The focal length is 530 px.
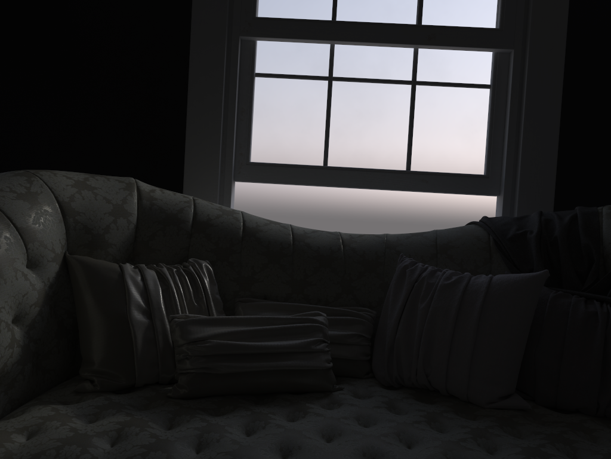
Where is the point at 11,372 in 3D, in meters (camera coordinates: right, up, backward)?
(-0.83, -0.38, -1.50)

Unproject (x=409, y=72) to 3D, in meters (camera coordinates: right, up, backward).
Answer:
(0.53, 0.86, -2.71)

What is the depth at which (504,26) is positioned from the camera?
2609 millimetres

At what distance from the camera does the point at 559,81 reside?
258cm

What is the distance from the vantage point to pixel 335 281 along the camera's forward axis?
209 centimetres

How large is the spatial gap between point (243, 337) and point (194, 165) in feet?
4.14

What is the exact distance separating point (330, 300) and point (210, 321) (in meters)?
0.56

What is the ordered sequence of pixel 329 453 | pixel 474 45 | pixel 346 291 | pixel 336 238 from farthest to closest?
pixel 474 45, pixel 336 238, pixel 346 291, pixel 329 453

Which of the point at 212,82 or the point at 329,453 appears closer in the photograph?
the point at 329,453

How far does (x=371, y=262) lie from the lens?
2.13 m

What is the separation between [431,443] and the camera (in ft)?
4.45

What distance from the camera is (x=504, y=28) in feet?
8.56

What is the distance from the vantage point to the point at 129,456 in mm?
1222

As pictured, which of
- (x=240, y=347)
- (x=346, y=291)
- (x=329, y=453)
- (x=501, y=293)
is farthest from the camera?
(x=346, y=291)

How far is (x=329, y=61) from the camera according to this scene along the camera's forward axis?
2721 mm

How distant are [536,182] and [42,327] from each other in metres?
2.25

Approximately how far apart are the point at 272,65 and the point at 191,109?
0.48 meters

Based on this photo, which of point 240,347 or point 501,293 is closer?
point 240,347

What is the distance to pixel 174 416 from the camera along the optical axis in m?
1.45

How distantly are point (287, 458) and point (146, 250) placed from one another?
106 centimetres

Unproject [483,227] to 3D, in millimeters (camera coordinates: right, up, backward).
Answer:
(732, 52, -2183)

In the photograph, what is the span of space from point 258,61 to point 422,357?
1760 mm

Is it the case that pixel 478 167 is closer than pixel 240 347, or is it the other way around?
pixel 240 347
